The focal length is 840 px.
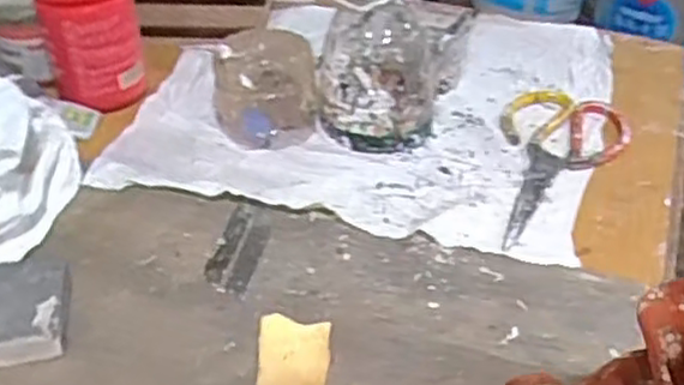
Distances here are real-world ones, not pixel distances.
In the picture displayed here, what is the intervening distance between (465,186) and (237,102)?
21.9 cm

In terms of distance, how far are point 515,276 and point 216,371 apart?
0.220 meters

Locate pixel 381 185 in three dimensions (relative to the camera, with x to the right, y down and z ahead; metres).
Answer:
(0.033, -0.006, 0.708)

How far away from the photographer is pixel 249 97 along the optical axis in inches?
29.37

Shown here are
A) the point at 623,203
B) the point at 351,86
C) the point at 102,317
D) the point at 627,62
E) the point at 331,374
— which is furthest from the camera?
the point at 627,62

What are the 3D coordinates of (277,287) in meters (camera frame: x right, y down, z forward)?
(-0.046, 0.068, 0.610)

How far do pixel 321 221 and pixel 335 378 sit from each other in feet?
0.526

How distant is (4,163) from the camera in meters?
0.626

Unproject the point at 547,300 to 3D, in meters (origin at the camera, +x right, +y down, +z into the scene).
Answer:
(0.146, 0.077, 0.583)

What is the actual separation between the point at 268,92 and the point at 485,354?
1.024ft

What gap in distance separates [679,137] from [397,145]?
9.97 inches

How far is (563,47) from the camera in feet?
2.780

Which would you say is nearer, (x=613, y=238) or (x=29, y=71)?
(x=613, y=238)

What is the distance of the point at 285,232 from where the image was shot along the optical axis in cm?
66.2

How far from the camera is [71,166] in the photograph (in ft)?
2.379

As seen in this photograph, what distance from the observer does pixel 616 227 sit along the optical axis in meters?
0.647

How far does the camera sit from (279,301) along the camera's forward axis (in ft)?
1.962

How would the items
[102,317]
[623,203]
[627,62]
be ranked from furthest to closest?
[627,62]
[623,203]
[102,317]

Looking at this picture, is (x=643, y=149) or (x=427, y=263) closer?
(x=427, y=263)

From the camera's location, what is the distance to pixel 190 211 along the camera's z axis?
69.0 centimetres

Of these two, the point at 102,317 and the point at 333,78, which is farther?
the point at 333,78

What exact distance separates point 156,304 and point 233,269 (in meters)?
0.059

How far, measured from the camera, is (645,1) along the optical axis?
4.954 ft
